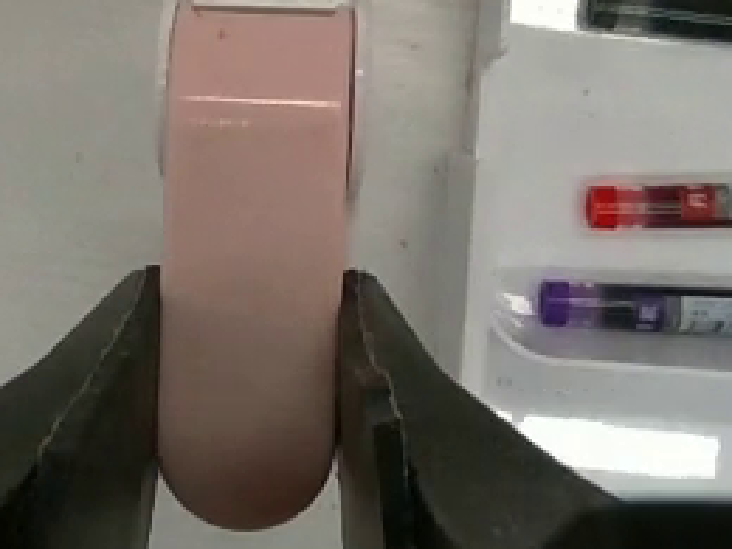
Operator: camera to the surface at (91, 353) distance pls
[meters] Answer in a sentence.
Robot: The camera is separated from the surface at (91, 353) by 0.112 m.
Operator: How far back from the lens is the surface at (7, 544) in meters? Answer in a sentence.
Robot: The estimated depth of the surface at (7, 544) from the camera is 0.065 m.
Operator: Give me the depth of the surface at (4, 415). [meters] Answer in a sentence.
Robot: The distance between the camera and the surface at (4, 415) comes out to 0.095 m.
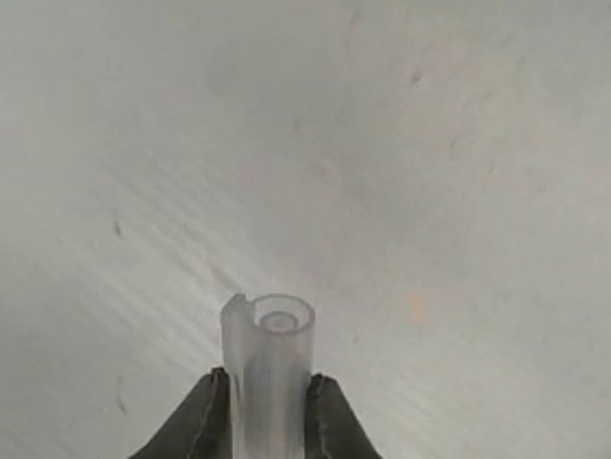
Operator: camera to the surface at (253, 185) distance pls
[meters] Answer in a sentence.
Robot: The camera is separated from the surface at (253, 185) by 0.256 m.
Operator: How far back from the lens is the surface at (140, 83) in meters? Answer in a sentence.
Robot: The estimated depth of the surface at (140, 83) from the camera is 0.252 m.
Operator: Give me the depth of the surface at (385, 238). [meters] Answer in a sentence.
Robot: The distance between the camera and the surface at (385, 238) comes out to 0.258 m.
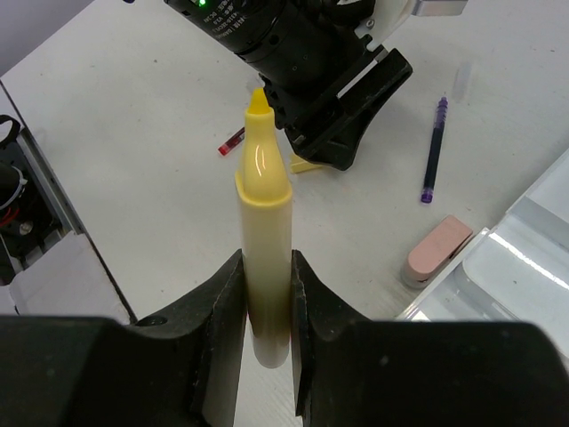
Operator: camera to the surface at (276, 201) distance pls
[meters] Answer in a sentence.
Robot: The camera is separated from the surface at (276, 201) by 0.088 m.
Operator: How far back from the lens is the surface at (283, 288) in meters? Answer in a sentence.
Robot: The estimated depth of the surface at (283, 288) from the camera is 0.113 m.
Operator: Give me the depth of the surface at (12, 305). [meters] Answer in a sentence.
Robot: The distance between the camera and the surface at (12, 305) comes out to 0.404 m.
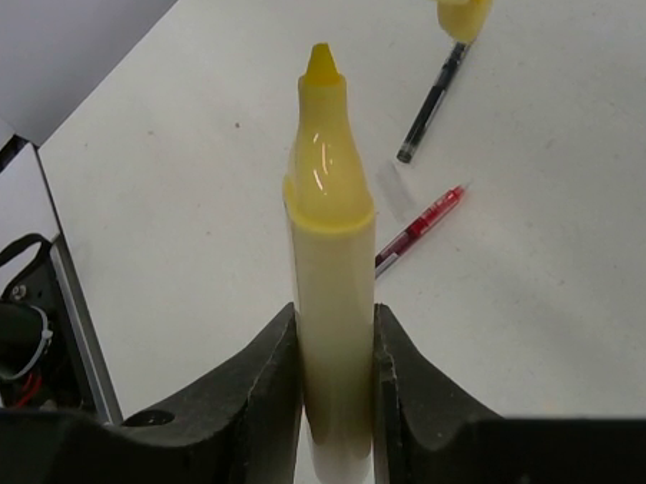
Operator: camera to the surface at (218, 451) distance pls
[meters] Answer in a sentence.
Robot: The camera is separated from the surface at (218, 451) by 0.063 m.
Operator: How far back from the lens is the surface at (89, 374) in meters? Answer in a sentence.
Robot: The estimated depth of the surface at (89, 374) from the camera is 0.466 m.
Operator: Give me the depth of the surface at (383, 291). [meters] Answer in a sentence.
Robot: The distance between the camera and the surface at (383, 291) comes out to 0.353 m.
